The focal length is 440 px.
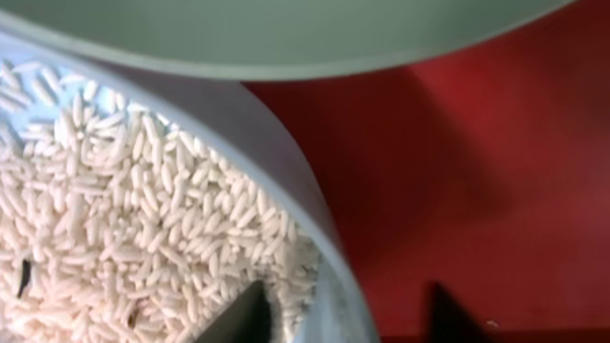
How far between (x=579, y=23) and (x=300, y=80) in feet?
0.202

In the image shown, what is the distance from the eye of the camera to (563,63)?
3.58 inches

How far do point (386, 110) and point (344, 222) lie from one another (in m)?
0.033

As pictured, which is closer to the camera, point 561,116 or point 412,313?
point 561,116

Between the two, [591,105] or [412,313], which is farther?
[412,313]

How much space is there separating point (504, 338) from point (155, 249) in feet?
0.338

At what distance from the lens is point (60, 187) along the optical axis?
0.102 m

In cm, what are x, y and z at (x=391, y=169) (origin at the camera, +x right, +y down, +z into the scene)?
(2.2, -0.1, 10.7)

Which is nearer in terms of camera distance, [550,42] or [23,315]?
[550,42]

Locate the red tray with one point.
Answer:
[567, 174]

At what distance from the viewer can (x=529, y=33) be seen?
0.088 m

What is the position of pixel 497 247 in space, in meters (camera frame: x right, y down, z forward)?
(0.053, 0.021, 0.117)

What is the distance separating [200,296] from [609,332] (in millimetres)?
121

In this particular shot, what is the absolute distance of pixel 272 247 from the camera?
10.5 cm

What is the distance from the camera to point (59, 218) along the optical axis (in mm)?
106

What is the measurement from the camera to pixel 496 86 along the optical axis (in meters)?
0.095

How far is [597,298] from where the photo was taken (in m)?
0.124

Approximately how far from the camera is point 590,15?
0.281ft
